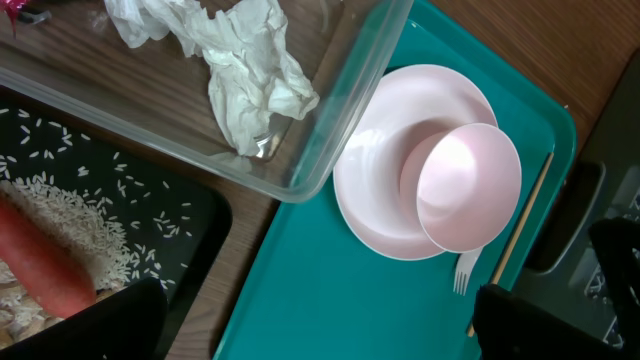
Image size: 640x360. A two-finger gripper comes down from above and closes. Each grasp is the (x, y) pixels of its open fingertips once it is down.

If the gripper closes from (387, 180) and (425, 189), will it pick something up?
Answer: Yes

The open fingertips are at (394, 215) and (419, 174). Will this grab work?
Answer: No

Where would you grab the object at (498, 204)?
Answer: [[440, 262], [447, 212]]

